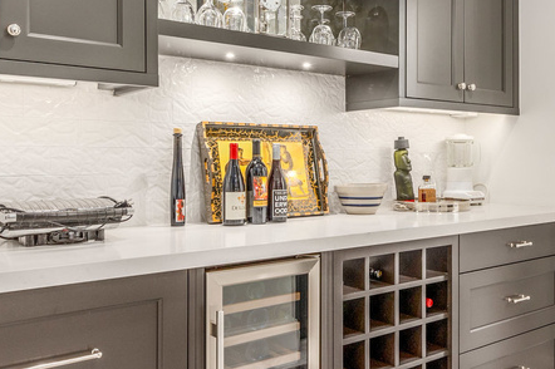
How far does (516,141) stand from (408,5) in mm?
1049

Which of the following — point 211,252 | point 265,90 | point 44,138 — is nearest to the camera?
point 211,252

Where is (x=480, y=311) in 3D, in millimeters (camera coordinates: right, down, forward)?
(868, 542, 2410)

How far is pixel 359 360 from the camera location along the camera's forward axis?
6.91 feet

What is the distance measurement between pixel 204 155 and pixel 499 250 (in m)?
1.32

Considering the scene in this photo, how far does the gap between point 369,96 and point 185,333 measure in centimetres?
150

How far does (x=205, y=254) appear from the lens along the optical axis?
1.69 m

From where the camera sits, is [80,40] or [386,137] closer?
[80,40]

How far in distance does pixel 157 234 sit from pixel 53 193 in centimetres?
38

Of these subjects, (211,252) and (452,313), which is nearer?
(211,252)

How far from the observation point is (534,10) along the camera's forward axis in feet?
9.65

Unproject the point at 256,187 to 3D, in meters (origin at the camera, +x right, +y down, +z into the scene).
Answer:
(-0.07, 0.01, 2.35)

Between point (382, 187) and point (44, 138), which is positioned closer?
point (44, 138)

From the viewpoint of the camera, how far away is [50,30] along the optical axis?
68.5 inches

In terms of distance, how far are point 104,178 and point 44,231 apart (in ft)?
1.54

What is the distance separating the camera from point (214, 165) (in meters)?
2.41

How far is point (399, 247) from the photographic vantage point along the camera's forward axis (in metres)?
2.15

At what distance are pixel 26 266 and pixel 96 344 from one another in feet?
0.85

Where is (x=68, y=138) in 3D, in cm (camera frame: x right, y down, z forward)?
(-71, -16, 214)

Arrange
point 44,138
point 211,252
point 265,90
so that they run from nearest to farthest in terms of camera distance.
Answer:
1. point 211,252
2. point 44,138
3. point 265,90

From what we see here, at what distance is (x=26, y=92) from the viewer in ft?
6.76

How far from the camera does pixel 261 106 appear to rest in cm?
259

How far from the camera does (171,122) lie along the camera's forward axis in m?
2.37
